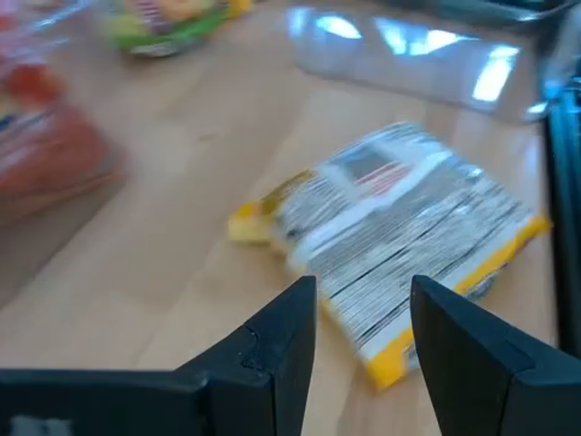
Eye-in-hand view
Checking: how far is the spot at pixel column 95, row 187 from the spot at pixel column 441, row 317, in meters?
It's about 0.236 m.
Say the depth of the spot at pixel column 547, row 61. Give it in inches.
About 14.0 in.
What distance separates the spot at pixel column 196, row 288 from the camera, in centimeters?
About 21.8 cm.
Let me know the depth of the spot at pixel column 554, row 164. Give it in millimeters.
275 mm or so.
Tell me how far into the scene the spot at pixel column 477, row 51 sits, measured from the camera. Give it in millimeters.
393 mm or so.
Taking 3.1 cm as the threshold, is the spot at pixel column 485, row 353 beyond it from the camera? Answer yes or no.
Yes
